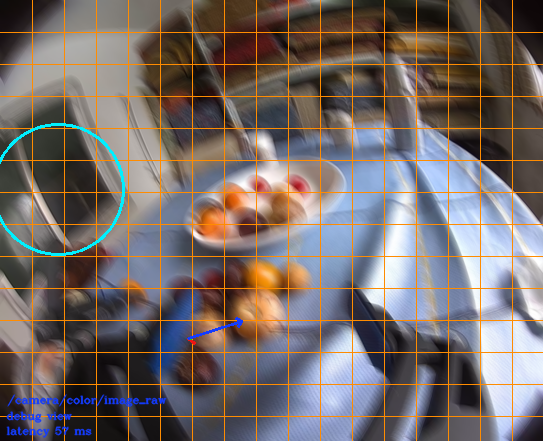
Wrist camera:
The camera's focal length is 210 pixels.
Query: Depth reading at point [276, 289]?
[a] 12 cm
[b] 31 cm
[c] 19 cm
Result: c
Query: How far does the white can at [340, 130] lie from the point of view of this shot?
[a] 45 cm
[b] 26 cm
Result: a
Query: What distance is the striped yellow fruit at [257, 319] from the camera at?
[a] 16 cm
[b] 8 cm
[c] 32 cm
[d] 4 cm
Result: a
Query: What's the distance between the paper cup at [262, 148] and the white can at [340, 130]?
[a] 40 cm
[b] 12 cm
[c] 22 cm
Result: c
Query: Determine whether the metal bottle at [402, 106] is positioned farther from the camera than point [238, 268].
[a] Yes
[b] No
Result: a
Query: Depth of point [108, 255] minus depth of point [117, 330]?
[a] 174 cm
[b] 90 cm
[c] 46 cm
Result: c
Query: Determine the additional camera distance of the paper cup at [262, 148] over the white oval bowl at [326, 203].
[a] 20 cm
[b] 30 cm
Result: b
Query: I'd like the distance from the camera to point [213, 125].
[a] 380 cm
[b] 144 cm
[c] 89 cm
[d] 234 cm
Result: b
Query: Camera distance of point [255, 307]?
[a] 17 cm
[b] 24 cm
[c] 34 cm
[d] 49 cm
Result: a
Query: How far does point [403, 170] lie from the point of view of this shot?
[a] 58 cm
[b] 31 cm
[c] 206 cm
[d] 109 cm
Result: b
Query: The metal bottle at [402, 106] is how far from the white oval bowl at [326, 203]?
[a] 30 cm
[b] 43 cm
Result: a
